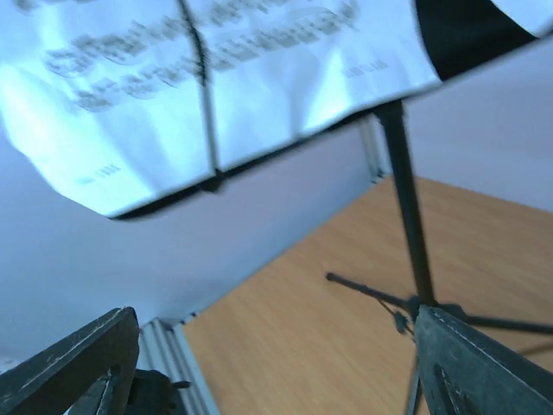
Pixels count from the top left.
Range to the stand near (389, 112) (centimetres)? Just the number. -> 18.4
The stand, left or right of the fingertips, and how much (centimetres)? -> right by 6.1
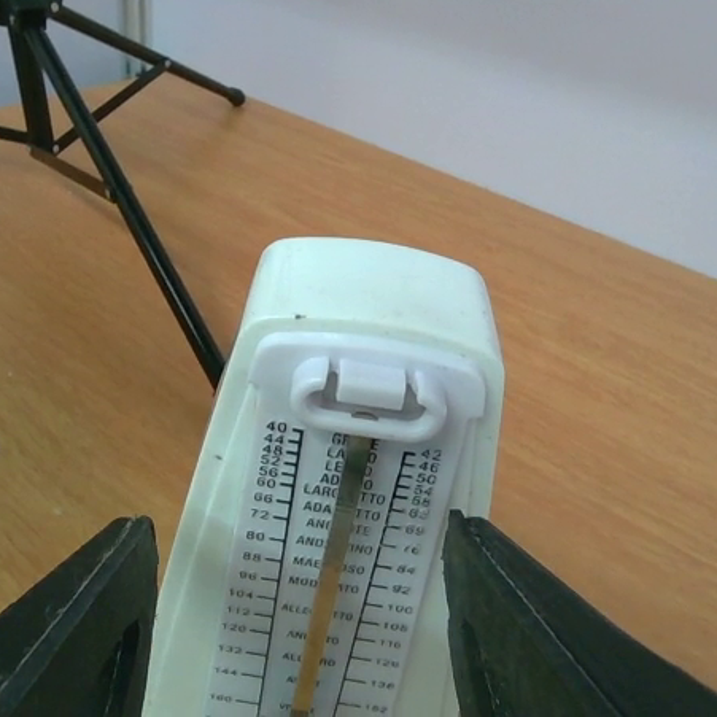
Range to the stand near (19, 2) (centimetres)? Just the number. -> 39.6
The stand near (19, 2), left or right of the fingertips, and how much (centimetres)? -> left by 18.1
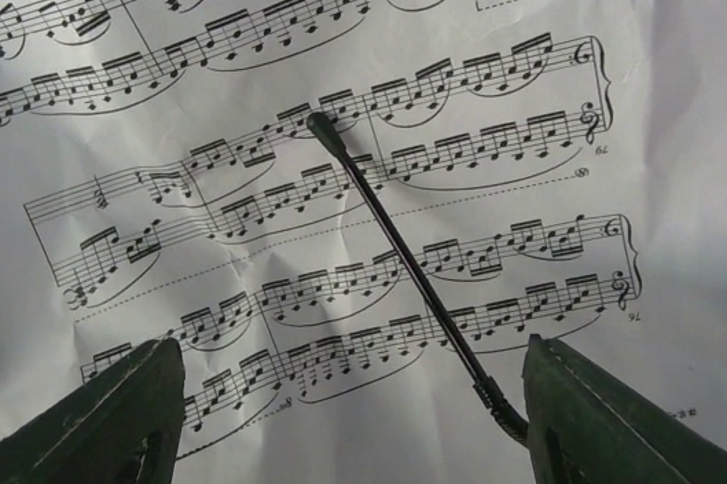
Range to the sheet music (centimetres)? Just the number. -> 12.3
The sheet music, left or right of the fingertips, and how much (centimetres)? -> right by 3.5
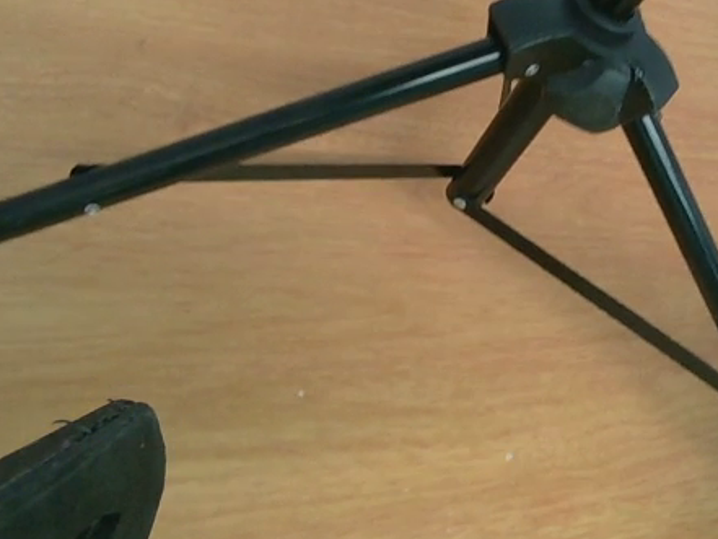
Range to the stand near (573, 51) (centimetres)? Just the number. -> 20.6
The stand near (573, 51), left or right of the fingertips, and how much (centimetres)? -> right by 3.6
